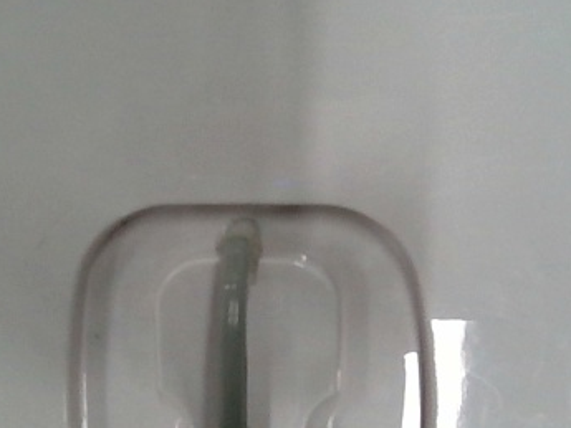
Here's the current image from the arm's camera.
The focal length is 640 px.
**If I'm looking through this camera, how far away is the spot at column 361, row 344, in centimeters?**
About 18 centimeters.

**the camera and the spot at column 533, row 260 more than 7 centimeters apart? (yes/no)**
Yes.

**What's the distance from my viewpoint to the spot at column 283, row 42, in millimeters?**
About 166 millimeters.

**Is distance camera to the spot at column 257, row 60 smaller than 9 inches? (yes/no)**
Yes.

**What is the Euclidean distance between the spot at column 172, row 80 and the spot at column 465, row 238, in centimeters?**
About 9 centimeters.

